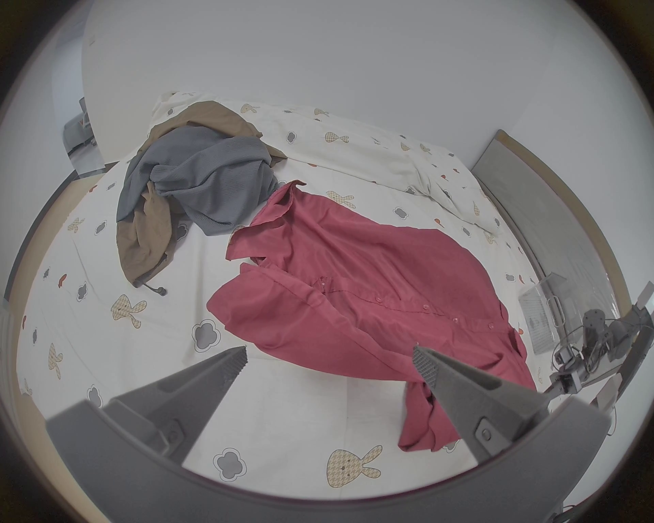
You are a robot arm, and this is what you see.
Input: Could you check which is nearer to the camera, the surface at (343, 207) or the surface at (430, 297)?
Output: The surface at (430, 297)
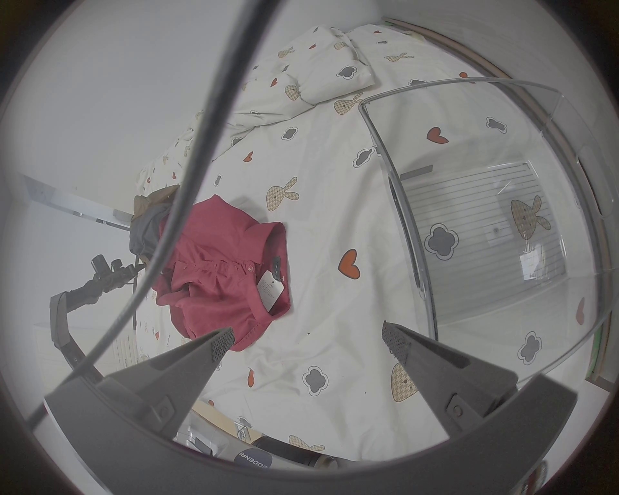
Input: Could you check which is nearer to the camera, the surface at (443, 138) or the surface at (213, 301)?
Output: The surface at (443, 138)
